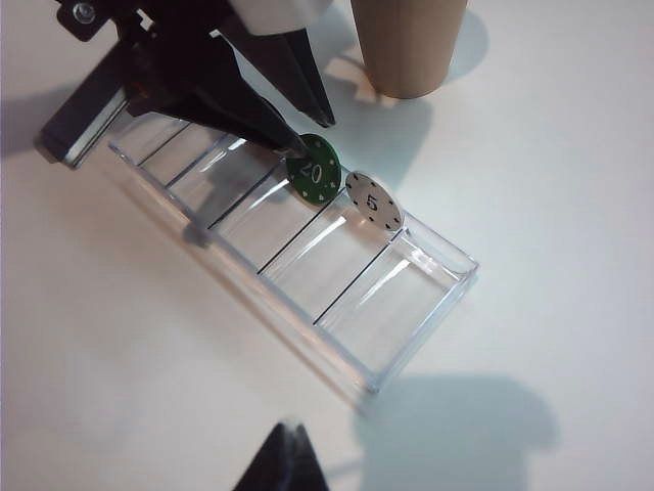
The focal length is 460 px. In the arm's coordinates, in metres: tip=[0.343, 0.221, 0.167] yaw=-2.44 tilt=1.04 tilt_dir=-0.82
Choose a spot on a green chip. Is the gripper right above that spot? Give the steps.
Green chip: at (314, 174)
Where the gripper would land: (340, 461)
Error right in the image ≈ -0.015 m
Error up in the image ≈ 0.142 m
Image right, in the arm's axes = (cos(yaw), sin(yaw)) = (cos(-2.44), sin(-2.44)) = (-0.764, -0.645)
Image up, in the arm's axes = (-sin(yaw), cos(yaw)) = (0.645, -0.764)
Move = error right * image right + error up * image up = -0.015 * (-0.764, -0.645) + 0.142 * (0.645, -0.764) = (0.103, -0.099) m
Goal = tip + move = (0.343, 0.221) + (0.103, -0.099) = (0.446, 0.122) m
Distance to move = sqrt(0.103^2 + (-0.099)^2) = 0.143 m
Lined up (within 0.02 m)? 0.143 >= 0.02, so no
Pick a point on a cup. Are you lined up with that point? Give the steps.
Cup: at (407, 36)
Where the gripper would land: (340, 461)
Error right in the image ≈ 0.038 m
Error up in the image ≈ 0.200 m
Image right, in the arm's axes = (cos(yaw), sin(yaw)) = (cos(-2.44), sin(-2.44)) = (-0.764, -0.645)
Image up, in the arm's axes = (-sin(yaw), cos(yaw)) = (0.645, -0.764)
Move = error right * image right + error up * image up = 0.038 * (-0.764, -0.645) + 0.200 * (0.645, -0.764) = (0.100, -0.177) m
Goal = tip + move = (0.343, 0.221) + (0.100, -0.177) = (0.443, 0.044) m
Distance to move = sqrt(0.100^2 + (-0.177)^2) = 0.203 m
Lined up (within 0.02 m)? 0.203 >= 0.02, so no
